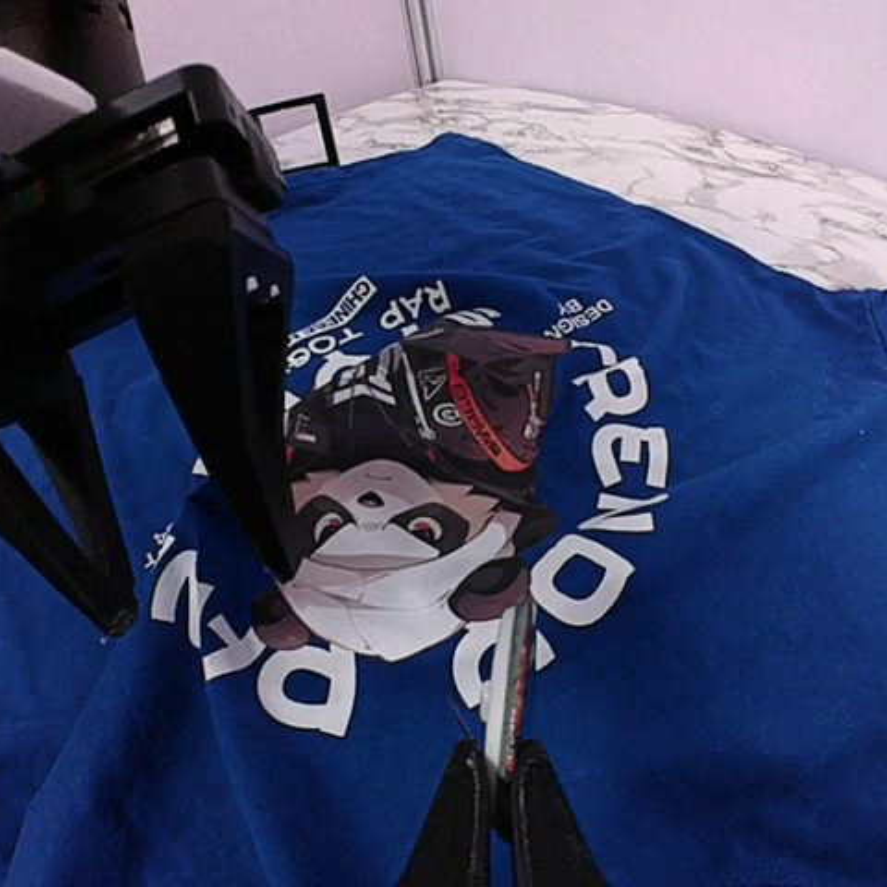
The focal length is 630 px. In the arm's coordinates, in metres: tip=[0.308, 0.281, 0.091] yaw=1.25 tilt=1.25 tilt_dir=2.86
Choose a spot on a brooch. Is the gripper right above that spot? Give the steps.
Brooch: at (509, 688)
Spot straight below the gripper: (497, 765)
Gap right in the picture ≈ 0.004 m
Gap up in the picture ≈ 0.006 m
Picture right, in the arm's axes = (cos(yaw), sin(yaw)) = (cos(1.25), sin(1.25)) = (0.315, 0.949)
Picture up, in the arm's axes = (-sin(yaw), cos(yaw)) = (-0.949, 0.315)
Move = gap right · picture right + gap up · picture up = 0.004 · (0.315, 0.949) + 0.006 · (-0.949, 0.315) = (-0.004, 0.006) m
Goal = tip + move = (0.308, 0.281) + (-0.004, 0.006) = (0.304, 0.287) m
Length of the move = √((-0.004)² + 0.006²) = 0.007 m
Lined up (within 0.02 m)? 0.007 < 0.02, so yes
